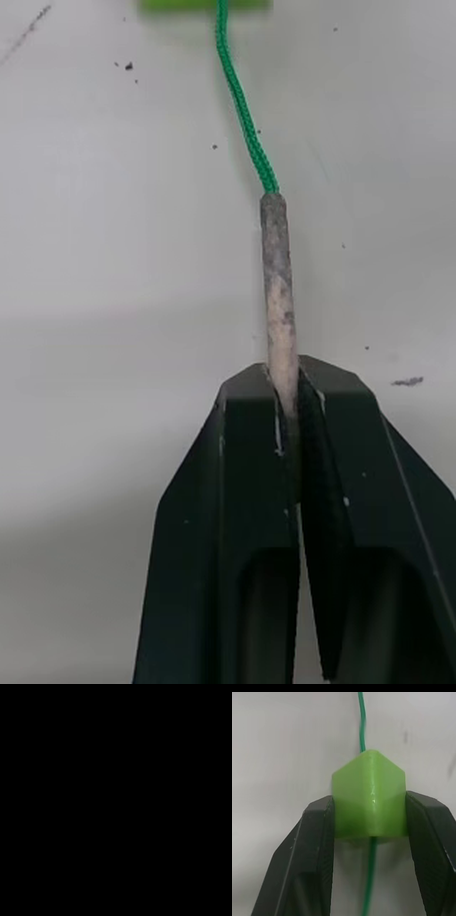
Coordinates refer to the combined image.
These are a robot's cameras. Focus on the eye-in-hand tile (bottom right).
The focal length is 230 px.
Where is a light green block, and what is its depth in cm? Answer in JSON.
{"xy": [369, 801], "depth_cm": 8.0}
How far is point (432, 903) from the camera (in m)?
0.068
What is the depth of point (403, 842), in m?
0.094
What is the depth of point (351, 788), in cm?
8.9
